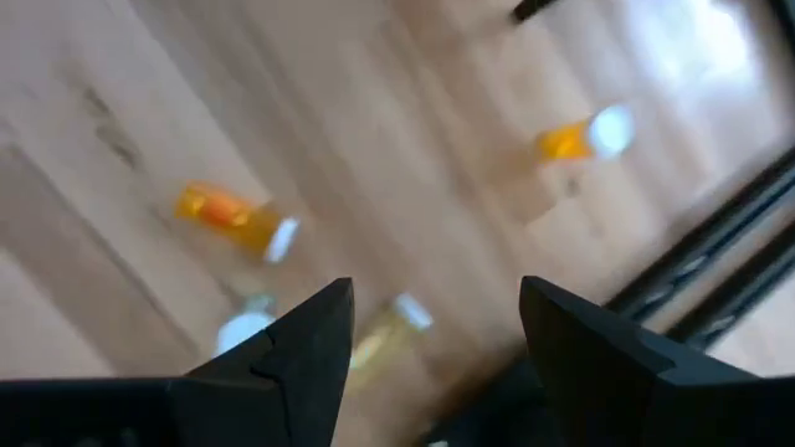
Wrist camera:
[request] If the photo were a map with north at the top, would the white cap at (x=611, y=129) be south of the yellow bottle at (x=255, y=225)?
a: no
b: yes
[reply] a: no
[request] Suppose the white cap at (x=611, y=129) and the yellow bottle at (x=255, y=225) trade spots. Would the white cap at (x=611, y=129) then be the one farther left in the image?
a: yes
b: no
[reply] a: yes
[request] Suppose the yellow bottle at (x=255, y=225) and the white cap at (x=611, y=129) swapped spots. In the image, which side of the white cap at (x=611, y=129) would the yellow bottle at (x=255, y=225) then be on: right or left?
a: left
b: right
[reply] b: right
